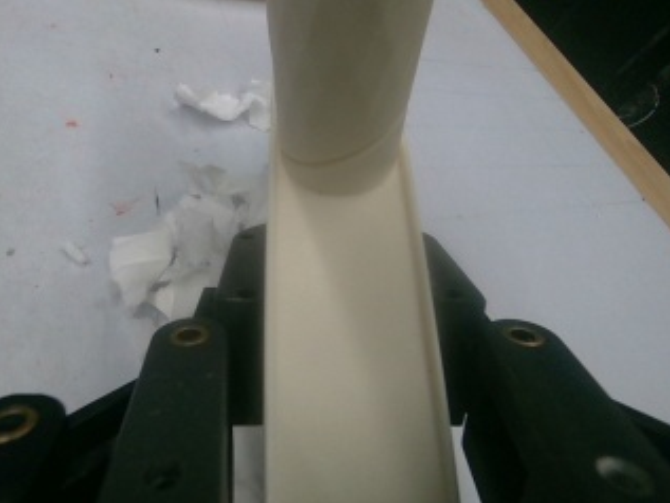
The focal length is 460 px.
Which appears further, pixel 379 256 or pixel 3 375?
pixel 3 375

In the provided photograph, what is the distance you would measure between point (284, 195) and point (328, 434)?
4.8 cm

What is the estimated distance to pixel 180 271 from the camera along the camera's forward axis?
0.151 m

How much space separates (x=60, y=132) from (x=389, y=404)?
159 millimetres

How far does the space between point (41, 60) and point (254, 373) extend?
0.582 ft

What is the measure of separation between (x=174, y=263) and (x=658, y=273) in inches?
9.80

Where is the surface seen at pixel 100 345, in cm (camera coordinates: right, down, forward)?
(-6.9, 2.8, 12.8)

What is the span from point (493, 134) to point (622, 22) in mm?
1312

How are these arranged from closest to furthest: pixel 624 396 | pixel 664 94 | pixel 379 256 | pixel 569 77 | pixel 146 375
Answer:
pixel 146 375 → pixel 379 256 → pixel 624 396 → pixel 569 77 → pixel 664 94

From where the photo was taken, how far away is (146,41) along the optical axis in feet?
0.682

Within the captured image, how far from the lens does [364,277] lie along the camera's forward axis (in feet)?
0.276

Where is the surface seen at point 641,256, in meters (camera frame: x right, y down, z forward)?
(0.164, 0.003, 0.262)

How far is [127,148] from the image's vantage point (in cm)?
17.0

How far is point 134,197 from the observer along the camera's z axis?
0.524ft

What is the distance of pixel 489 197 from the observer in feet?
0.789

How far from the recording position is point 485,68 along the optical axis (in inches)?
12.61

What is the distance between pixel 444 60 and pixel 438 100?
0.048 meters

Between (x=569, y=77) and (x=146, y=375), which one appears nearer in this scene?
(x=146, y=375)

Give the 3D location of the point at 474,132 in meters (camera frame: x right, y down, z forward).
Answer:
(0.079, -0.068, 0.270)

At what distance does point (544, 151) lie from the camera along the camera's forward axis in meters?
0.287

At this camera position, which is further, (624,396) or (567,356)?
(624,396)

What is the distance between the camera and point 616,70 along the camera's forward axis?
4.706ft

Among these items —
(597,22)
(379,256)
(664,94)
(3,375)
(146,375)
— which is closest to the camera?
(146,375)
